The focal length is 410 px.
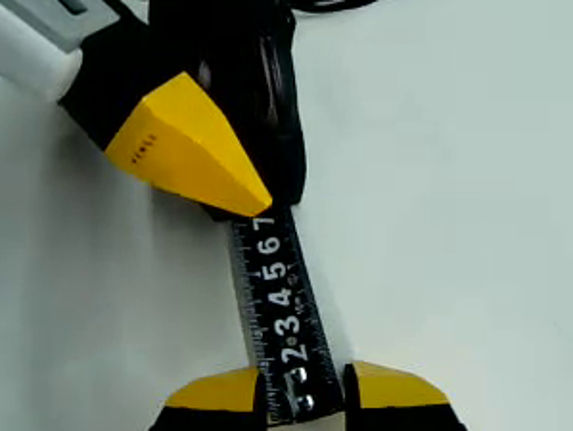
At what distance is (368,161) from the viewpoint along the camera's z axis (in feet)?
0.553

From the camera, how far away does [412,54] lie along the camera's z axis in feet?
0.657

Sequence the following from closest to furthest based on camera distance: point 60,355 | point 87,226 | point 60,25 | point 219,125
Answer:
1. point 60,25
2. point 219,125
3. point 60,355
4. point 87,226

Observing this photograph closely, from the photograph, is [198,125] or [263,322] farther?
[263,322]

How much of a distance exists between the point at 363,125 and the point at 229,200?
88 millimetres

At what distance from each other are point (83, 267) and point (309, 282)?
0.098 meters

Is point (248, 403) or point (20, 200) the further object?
point (20, 200)

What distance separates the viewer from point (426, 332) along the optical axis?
133 mm

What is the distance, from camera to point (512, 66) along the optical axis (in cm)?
19.1

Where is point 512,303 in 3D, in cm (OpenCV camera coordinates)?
(8.4, 3.5, 13.3)

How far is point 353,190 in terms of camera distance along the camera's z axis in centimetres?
16.3

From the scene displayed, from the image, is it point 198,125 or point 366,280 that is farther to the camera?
point 366,280

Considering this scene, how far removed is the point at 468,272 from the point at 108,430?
14.7 cm

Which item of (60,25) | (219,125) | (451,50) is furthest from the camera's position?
(451,50)

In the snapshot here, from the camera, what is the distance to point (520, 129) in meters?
0.170

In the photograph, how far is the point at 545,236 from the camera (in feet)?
0.469

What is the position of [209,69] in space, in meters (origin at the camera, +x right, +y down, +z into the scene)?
(-0.024, -0.044, 0.117)

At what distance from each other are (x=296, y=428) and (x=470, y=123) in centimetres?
15.1

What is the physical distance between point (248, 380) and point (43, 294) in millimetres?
111

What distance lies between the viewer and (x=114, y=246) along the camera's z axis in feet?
0.530

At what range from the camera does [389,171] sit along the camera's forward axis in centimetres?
16.6

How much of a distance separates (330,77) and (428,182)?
76mm

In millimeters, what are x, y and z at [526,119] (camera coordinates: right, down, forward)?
(119, -46, 172)
